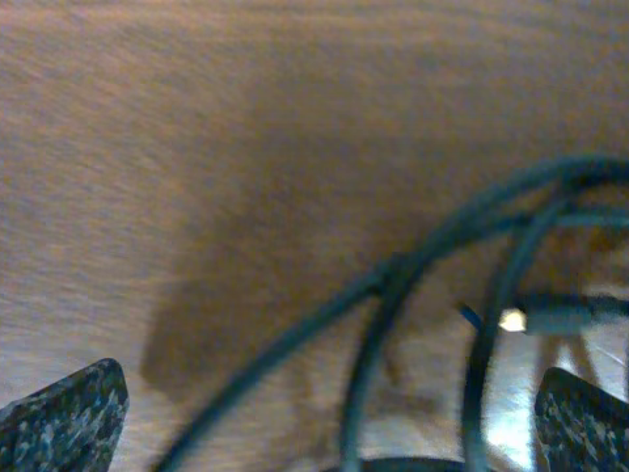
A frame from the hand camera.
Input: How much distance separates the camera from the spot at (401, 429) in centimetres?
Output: 11.7 cm.
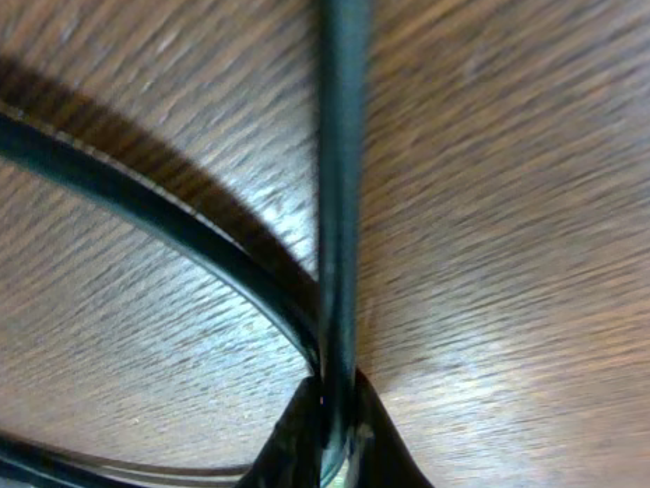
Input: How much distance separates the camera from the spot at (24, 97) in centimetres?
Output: 6.2 cm.
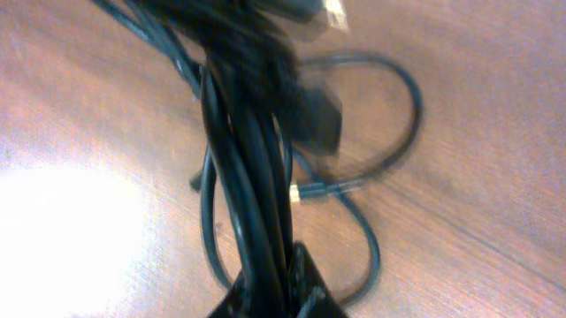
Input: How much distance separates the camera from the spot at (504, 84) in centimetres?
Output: 21.4 cm.
